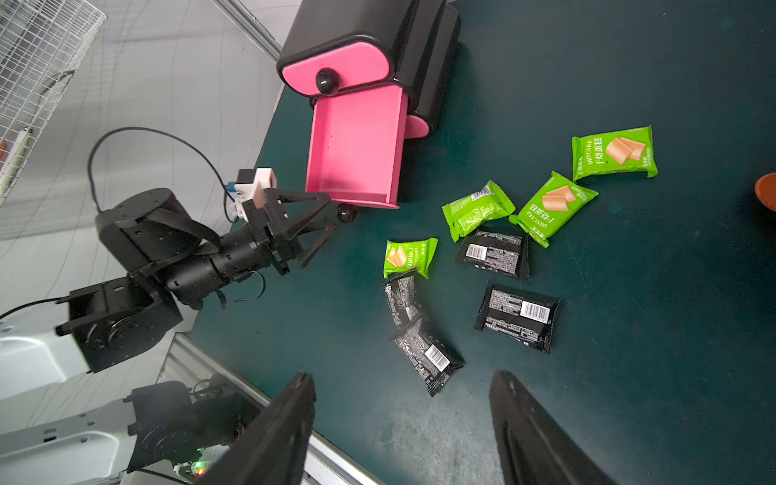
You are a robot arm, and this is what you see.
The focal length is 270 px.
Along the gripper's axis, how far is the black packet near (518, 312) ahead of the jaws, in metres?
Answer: 0.173 metres
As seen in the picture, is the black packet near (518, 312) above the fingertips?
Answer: Yes
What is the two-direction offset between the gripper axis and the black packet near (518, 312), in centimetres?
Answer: Right by 13.4 centimetres; down by 11.5 centimetres
